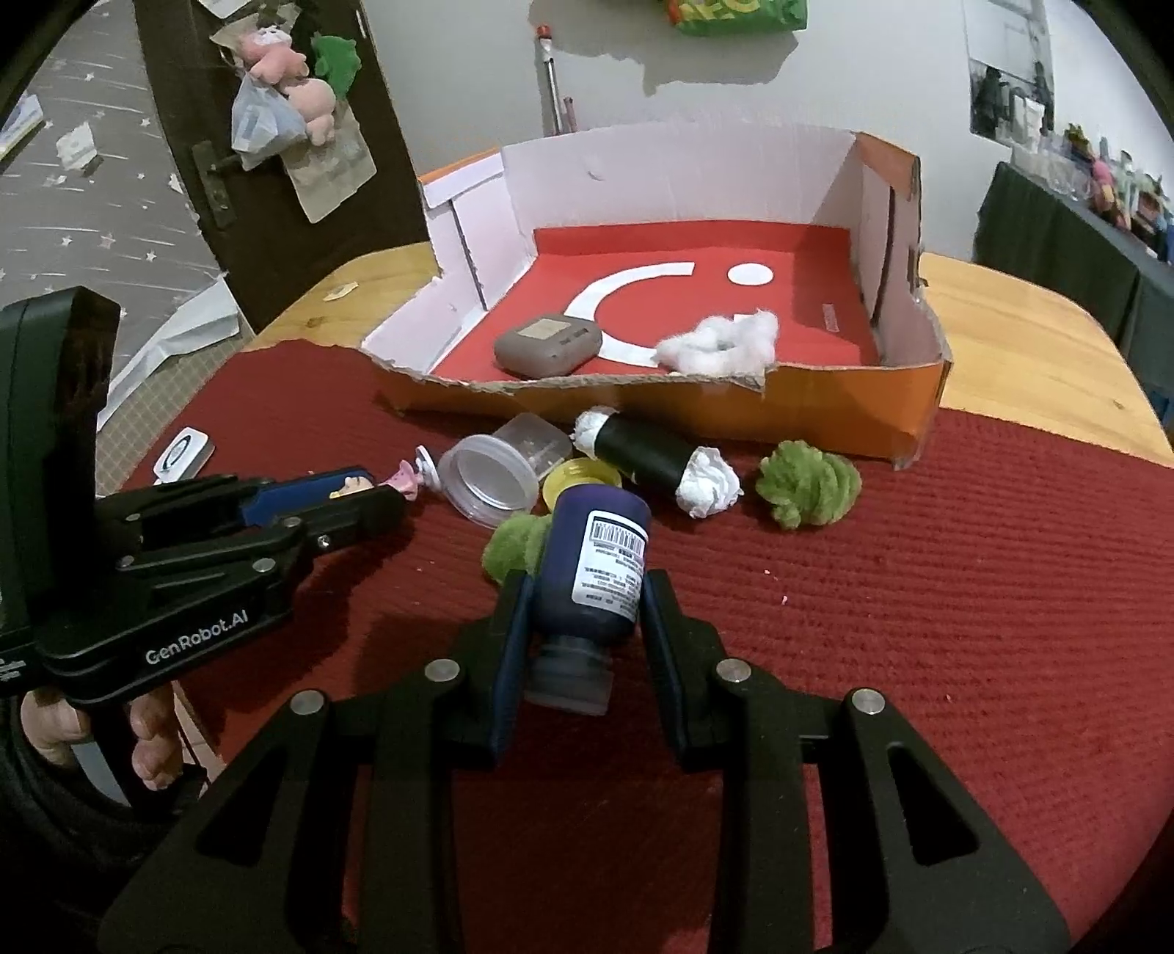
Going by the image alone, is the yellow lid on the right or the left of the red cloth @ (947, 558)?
left
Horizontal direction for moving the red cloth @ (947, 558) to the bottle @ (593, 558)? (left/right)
left
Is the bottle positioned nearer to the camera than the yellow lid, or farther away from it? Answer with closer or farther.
closer
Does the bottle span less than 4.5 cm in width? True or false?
true
